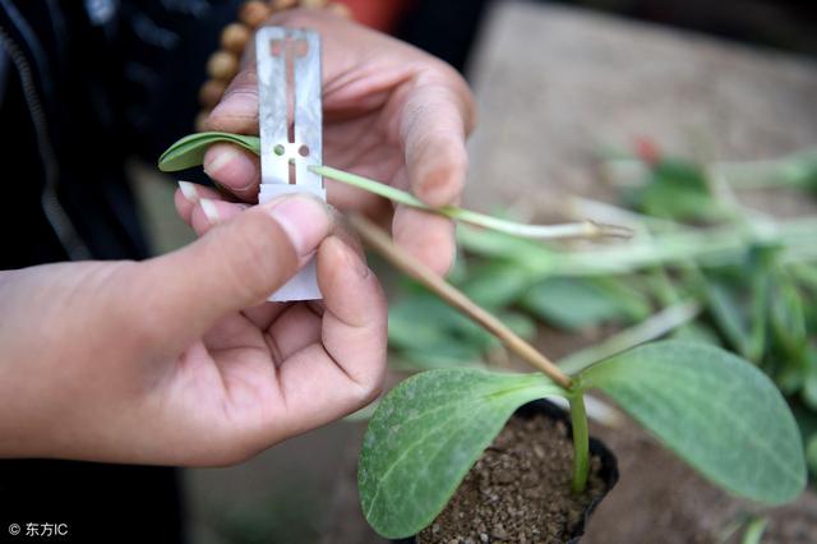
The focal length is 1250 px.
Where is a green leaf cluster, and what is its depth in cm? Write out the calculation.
Location: (637, 379)
Opposite edges: (365, 445), (787, 410)
Apparent size = √((787 - 365)² + (445 - 410)²) = 423 px
Physical size ≈ 12.0 cm
Distance = focal length · physical size / apparent size = 1250 · 12.0 / 423 = 35.5 cm
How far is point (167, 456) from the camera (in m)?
0.374
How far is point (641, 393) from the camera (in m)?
0.359
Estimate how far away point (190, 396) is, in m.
0.367
